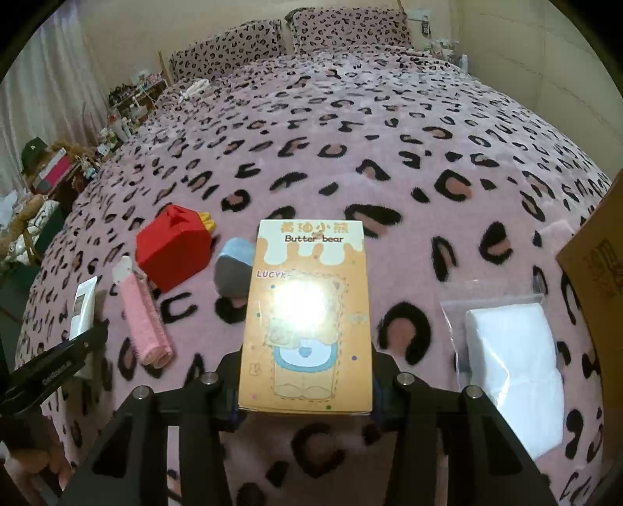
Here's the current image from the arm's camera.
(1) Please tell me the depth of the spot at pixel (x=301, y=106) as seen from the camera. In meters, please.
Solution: 0.327 m
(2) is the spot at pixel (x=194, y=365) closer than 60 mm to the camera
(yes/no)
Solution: no
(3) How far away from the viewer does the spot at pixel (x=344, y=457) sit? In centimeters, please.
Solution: 9.3 cm
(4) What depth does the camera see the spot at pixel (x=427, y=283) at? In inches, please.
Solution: 5.1 in
